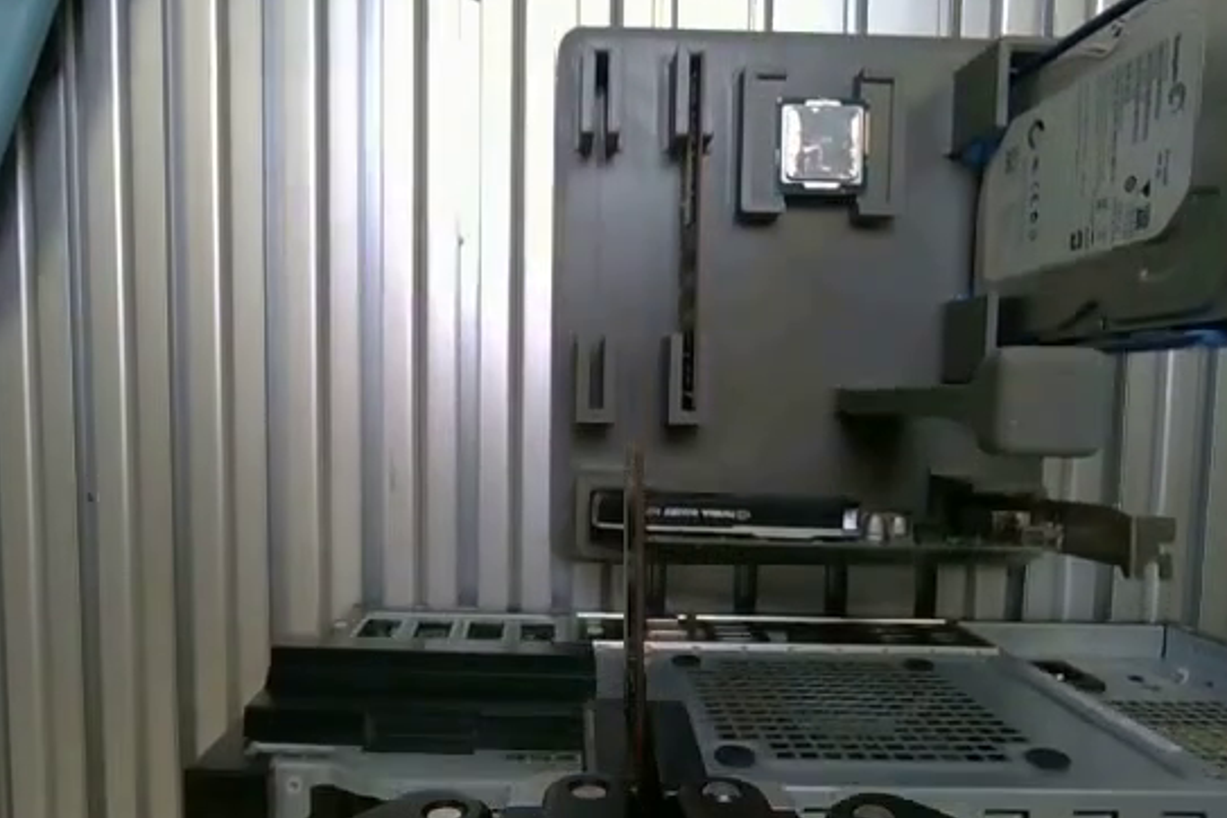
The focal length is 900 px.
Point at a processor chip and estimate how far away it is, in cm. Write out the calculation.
Location: (823, 148)
Endpoints: (822, 98), (822, 193)
Apparent span = 193 − 98 = 95 px
Physical span ≈ 3.6 cm
Depth = focal length × physical span / apparent span = 900 × 3.6 / 95 = 34.1 cm
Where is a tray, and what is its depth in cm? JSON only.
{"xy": [796, 317], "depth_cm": 36.2}
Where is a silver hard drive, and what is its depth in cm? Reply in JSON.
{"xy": [1124, 148], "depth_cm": 26.9}
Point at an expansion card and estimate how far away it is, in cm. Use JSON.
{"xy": [751, 520], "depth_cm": 29.6}
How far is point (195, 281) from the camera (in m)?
0.36
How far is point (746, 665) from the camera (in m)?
0.30
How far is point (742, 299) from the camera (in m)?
0.36
